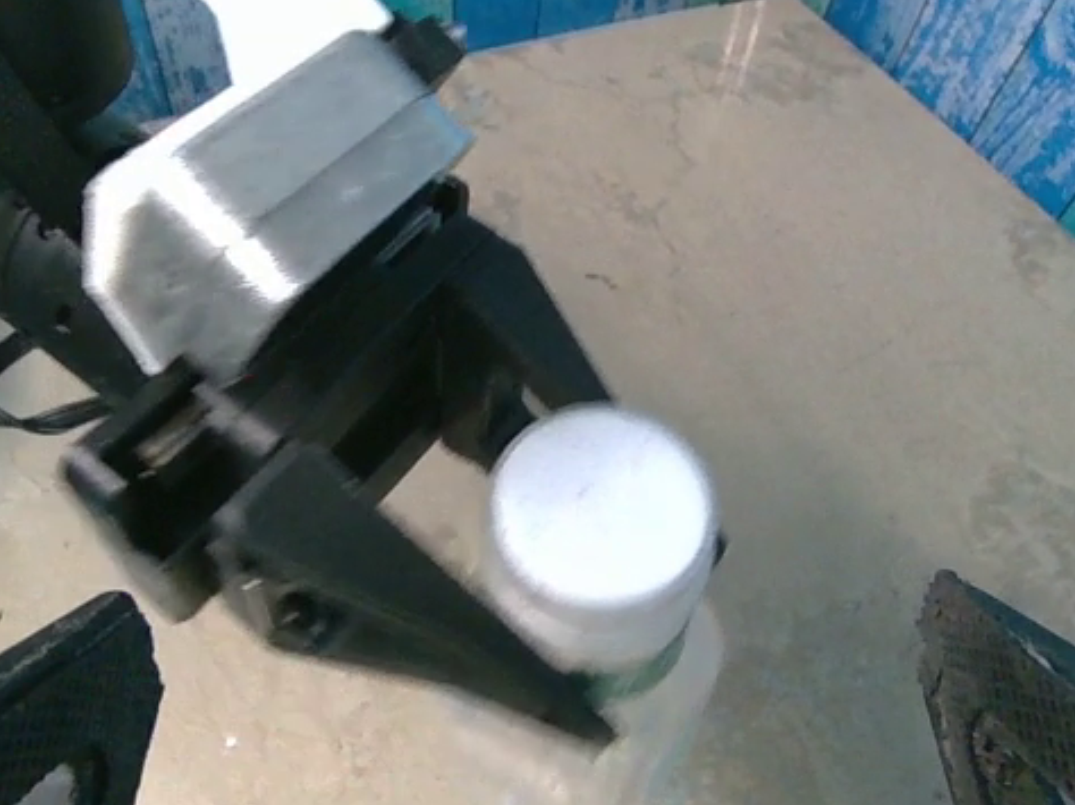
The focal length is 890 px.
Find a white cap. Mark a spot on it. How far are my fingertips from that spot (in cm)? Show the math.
Where the fingertips would meet: pixel (535, 635), depth ≈ 9.6 cm
White cap: pixel (604, 524), depth ≈ 15.0 cm
Forward = object depth - fingertip depth = 15.0 - 9.6 = 5.4 cm
Right of the fingertips ≈ 1.2 cm
Down from the fingertips ≈ 0.0 cm
Total distance = √(forward² + right² + down²) = √(5.4² + 1.2² + 0.0²) = 5.5 cm
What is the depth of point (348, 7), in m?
0.128
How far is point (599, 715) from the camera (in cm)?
16.1
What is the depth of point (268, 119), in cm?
11.5
